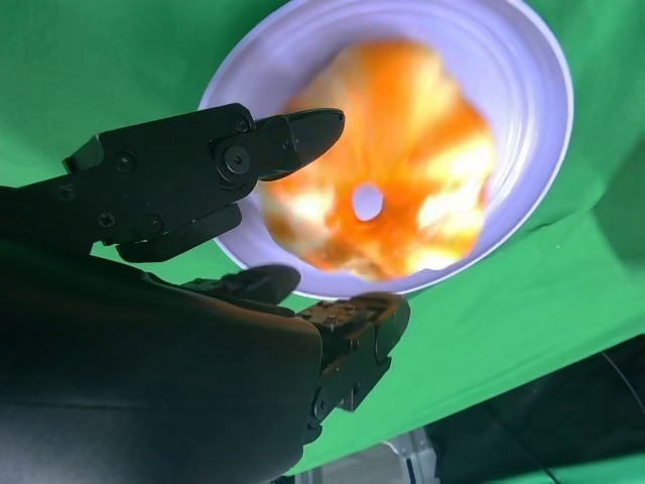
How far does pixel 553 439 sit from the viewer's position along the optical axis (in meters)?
0.641

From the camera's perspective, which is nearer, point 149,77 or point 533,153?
point 149,77

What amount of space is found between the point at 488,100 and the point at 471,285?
0.522ft

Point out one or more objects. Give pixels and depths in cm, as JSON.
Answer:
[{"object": "roll", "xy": [403, 192], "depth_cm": 17.6}]

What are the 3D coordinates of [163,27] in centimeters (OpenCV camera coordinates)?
(-6.9, -9.0, 16.3)

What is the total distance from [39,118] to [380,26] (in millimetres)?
162

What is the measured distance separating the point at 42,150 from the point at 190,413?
0.182 metres

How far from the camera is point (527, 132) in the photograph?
21.3cm

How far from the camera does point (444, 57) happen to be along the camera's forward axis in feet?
0.591

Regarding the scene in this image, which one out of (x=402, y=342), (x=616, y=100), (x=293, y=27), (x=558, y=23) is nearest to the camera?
(x=293, y=27)

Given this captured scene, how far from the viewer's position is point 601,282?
1.086 feet

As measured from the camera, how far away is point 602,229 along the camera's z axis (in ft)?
0.933

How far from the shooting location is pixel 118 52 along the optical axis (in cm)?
16.7

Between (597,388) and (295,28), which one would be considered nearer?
(295,28)

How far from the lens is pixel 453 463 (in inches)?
28.20

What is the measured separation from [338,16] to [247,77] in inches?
1.76

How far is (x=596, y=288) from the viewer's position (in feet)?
1.103

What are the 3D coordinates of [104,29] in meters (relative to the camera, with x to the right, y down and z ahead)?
(-0.093, -0.088, 0.160)
